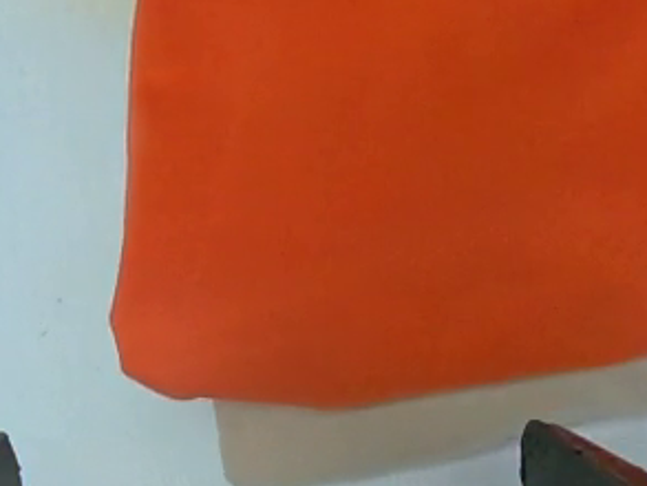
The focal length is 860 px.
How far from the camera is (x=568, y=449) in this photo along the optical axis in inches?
5.00

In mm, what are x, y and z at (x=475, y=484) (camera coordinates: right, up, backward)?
(60, -95, -332)

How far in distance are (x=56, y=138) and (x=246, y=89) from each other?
0.643 ft

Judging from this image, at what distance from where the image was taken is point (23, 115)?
467 mm

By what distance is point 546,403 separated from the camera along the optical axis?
32.9 cm

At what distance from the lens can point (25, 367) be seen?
16.24 inches

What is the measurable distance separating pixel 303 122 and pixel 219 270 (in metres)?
0.055

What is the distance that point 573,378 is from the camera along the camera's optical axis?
1.081ft

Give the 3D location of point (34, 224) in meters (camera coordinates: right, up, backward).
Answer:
(-0.149, 0.009, -0.440)

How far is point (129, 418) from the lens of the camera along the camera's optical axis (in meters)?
0.380

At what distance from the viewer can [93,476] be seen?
0.379 metres

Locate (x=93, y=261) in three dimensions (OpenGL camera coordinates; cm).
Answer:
(-11.2, -1.0, -41.7)

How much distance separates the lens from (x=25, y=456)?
0.397m

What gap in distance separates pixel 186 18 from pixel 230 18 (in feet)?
0.058

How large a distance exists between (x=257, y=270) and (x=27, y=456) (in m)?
0.193

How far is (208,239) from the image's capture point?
28.4 cm
